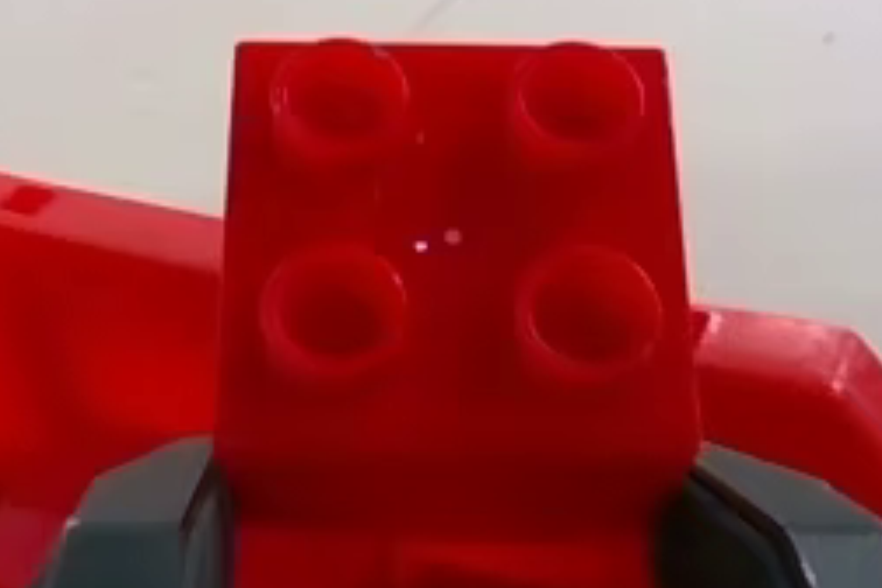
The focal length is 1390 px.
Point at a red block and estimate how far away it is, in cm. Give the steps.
Pixel: (460, 334)
Endpoints: (453, 528), (467, 45)
Size in pixels = √((467 − 453)² + (528 − 45)²) = 483 px
Physical size ≈ 3.6 cm
Distance = focal length × physical size ÷ size in pixels = 1390 × 3.6 ÷ 483 = 10.4 cm
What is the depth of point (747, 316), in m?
0.13
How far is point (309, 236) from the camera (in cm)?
9.9
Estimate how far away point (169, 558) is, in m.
0.08
